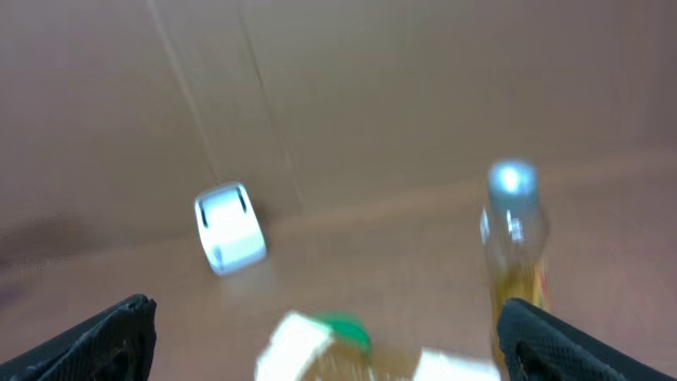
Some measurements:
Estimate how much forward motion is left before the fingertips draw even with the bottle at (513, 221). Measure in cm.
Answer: 12.9 centimetres from the fingertips.
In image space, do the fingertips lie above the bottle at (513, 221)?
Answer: No.
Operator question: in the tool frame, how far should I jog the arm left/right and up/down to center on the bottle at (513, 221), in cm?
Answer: Shift 11.9 centimetres right and 4.4 centimetres down.
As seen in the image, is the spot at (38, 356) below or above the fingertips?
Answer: The spot at (38, 356) appears below the fingertips in the image.
